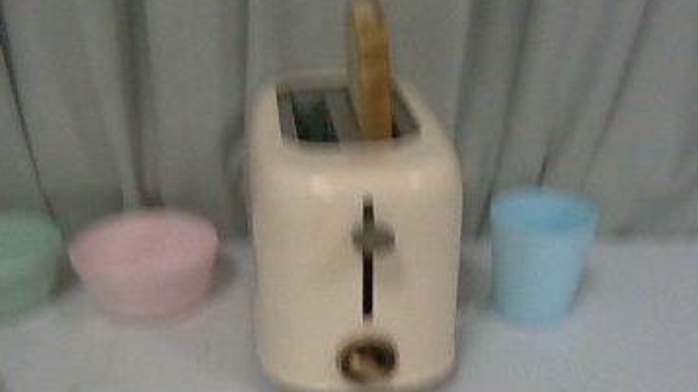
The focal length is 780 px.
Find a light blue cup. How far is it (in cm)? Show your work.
Pixel: (527, 287)
Opposite edges: (543, 190), (543, 322)
Size in pixels = 322 − 190 = 132 px
Real size ≈ 10.4 cm
Distance from the camera = focal length × real size ÷ size in pixels = 780 × 10.4 ÷ 132 = 61.5 cm
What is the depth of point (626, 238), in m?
0.696
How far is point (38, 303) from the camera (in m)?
0.624
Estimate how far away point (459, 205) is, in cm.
46.3
